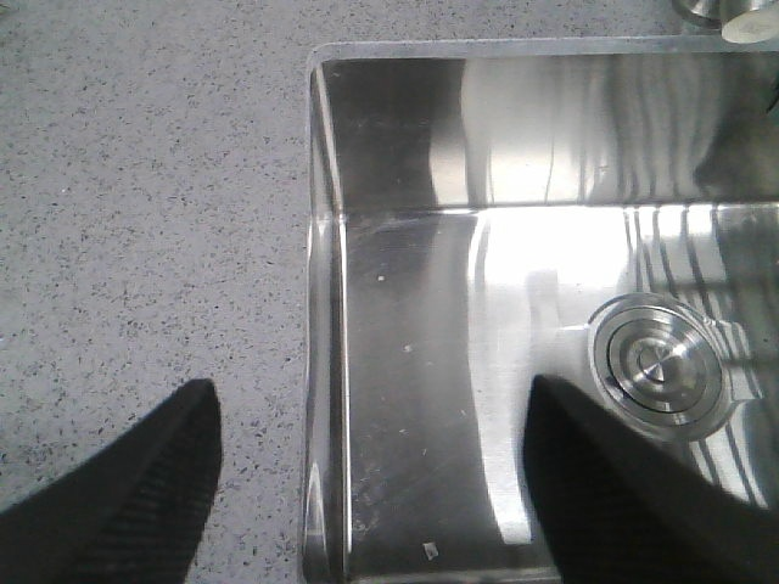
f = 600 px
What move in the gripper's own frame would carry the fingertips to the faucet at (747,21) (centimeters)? Right 24 cm, up 8 cm, forward 30 cm
